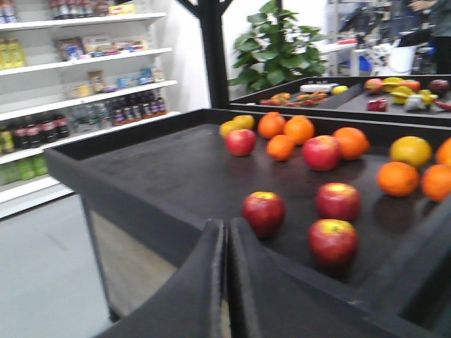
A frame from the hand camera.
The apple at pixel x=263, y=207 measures seventy-seven millimetres across.
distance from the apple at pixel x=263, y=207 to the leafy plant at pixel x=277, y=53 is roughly two thousand four hundred sixty-six millimetres
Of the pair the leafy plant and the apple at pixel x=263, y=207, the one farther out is the leafy plant.
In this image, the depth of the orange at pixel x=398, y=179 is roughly six hundred ninety-nine millimetres.
